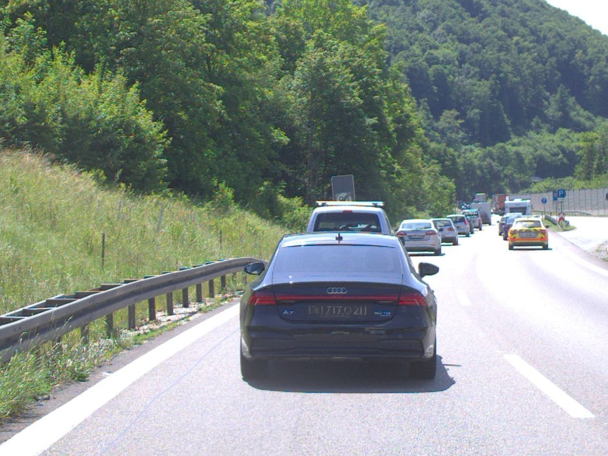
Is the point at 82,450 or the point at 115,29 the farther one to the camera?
the point at 115,29

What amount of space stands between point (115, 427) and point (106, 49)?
63.5 meters

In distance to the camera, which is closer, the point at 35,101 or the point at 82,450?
the point at 82,450

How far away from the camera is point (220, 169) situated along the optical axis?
7972 cm

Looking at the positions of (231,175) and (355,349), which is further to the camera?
(231,175)

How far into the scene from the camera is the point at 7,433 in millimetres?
12201

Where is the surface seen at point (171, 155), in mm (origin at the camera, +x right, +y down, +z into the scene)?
(-5394, -2920, 69343)

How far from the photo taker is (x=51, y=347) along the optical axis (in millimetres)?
13717

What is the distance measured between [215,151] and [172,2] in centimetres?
693

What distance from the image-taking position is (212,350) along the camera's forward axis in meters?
20.1

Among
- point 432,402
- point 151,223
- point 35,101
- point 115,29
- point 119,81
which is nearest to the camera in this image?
point 432,402

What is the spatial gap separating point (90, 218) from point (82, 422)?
96.7 feet

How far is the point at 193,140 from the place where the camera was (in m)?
76.9

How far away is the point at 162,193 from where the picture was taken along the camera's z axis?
6341 cm

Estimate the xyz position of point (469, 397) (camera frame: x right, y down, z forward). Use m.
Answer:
(1.44, 1.48, 14.84)

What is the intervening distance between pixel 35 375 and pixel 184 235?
39322 mm

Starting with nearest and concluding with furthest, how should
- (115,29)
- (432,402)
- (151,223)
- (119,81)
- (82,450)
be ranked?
(82,450) < (432,402) < (151,223) < (119,81) < (115,29)

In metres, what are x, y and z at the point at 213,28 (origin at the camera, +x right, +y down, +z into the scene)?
(-4.13, -9.05, 77.67)

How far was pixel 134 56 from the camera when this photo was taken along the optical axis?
77.3 m

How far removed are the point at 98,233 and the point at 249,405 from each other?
26555 mm

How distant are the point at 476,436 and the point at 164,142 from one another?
188 ft

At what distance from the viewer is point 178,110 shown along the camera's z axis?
7494 cm

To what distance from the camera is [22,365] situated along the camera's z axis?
1326cm
